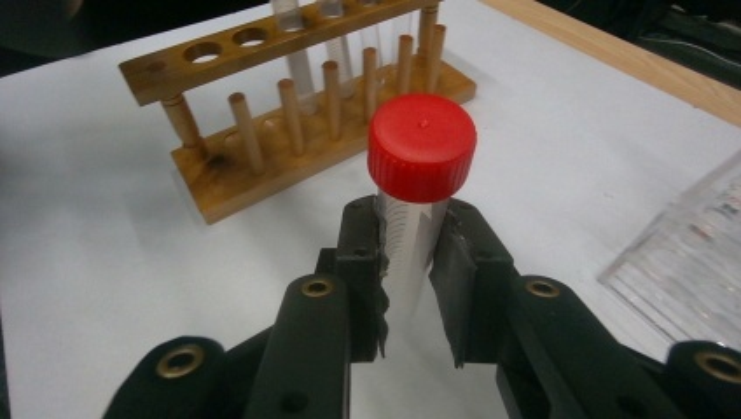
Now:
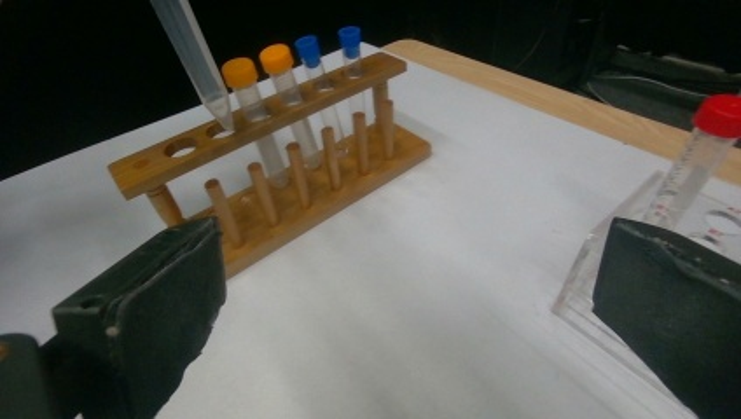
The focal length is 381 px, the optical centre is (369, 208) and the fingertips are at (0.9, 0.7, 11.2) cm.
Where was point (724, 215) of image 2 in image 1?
out of view
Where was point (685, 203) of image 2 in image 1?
out of view
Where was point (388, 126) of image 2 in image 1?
[436, 56]
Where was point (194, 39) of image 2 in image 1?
out of view
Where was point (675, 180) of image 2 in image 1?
out of view
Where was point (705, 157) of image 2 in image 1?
out of view
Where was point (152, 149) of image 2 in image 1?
[170, 51]
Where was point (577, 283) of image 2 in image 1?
[636, 255]
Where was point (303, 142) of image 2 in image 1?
[340, 63]
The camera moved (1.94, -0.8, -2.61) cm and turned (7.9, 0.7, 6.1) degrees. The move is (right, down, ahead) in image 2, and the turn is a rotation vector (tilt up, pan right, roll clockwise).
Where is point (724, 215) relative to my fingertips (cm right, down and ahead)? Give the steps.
Match in image 1: out of view, so can't triangulate
Depth ≈ 19.8 cm
Right of the camera ≈ 18.6 cm
Down from the camera ≈ 0.4 cm
Offset = (right, down, depth) - fingertips = (18.6, 0.4, 19.8) - (0.9, 0.7, 11.2) = (17.7, -0.3, 8.6) cm
Between the fingers? no
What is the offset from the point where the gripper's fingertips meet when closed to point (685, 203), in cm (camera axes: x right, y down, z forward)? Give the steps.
Match in image 1: out of view, so can't triangulate
Depth ≈ 20.2 cm
Right of the camera ≈ 16.9 cm
Down from the camera ≈ -0.3 cm
Offset = (right, down, depth) - fingertips = (16.9, -0.3, 20.2) - (0.9, 0.7, 11.2) = (16.0, -1.0, 9.0) cm
Between the fingers? no
